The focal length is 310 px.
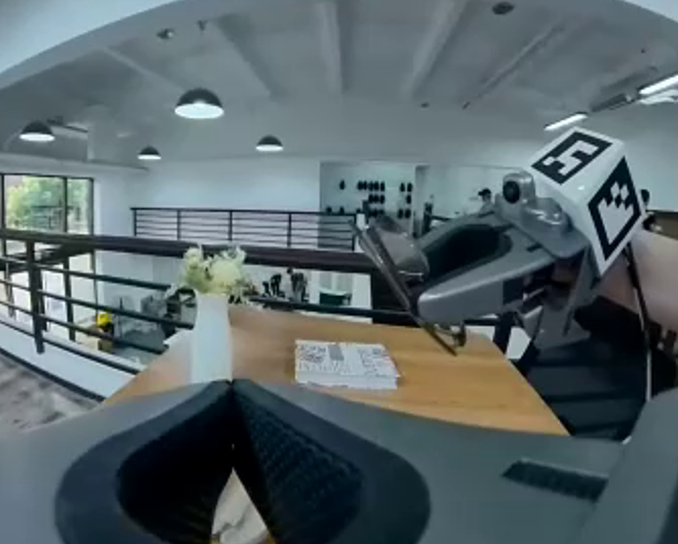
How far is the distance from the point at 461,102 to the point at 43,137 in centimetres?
795.8

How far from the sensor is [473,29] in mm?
3638

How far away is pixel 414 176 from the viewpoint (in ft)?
25.900

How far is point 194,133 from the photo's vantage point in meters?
6.133

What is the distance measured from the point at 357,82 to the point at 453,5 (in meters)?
2.970

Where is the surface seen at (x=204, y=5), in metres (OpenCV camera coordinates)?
(-0.516, -1.247, 1.018)

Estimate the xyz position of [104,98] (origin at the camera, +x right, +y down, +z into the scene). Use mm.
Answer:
(-4284, -3410, 4129)

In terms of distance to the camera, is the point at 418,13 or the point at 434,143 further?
the point at 434,143

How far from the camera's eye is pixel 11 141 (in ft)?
8.873

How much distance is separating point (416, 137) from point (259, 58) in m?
3.775

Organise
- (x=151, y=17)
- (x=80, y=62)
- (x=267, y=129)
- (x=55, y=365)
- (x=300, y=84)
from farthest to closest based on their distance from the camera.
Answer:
(x=267, y=129)
(x=300, y=84)
(x=80, y=62)
(x=55, y=365)
(x=151, y=17)

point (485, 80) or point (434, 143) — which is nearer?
point (485, 80)

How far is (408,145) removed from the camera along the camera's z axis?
663.2 cm

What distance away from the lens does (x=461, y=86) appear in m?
5.576

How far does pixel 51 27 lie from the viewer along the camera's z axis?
901 millimetres

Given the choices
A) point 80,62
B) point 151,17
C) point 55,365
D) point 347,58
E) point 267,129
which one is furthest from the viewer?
point 267,129

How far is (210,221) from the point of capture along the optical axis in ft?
22.746

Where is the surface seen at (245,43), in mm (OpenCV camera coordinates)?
(-1150, -3415, 3718)

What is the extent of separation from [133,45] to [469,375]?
4944 millimetres

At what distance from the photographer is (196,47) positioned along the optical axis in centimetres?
340.6

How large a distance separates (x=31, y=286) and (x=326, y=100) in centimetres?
653.4

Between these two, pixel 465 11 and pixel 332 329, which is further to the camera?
pixel 465 11

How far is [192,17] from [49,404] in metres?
2.345
